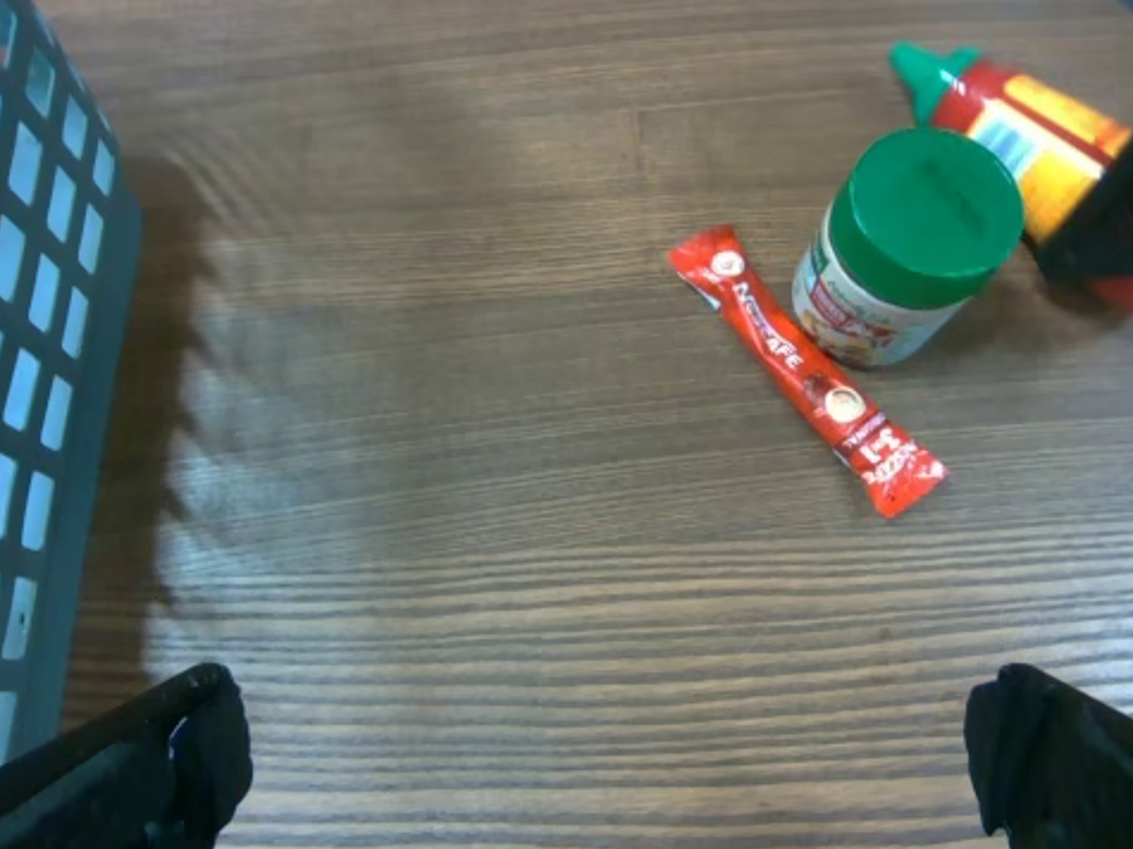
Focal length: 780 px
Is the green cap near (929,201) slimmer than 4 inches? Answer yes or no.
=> Yes.
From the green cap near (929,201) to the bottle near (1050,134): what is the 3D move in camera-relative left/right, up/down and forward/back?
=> Right 2.9 inches, up 1.8 inches, forward 2.0 inches.
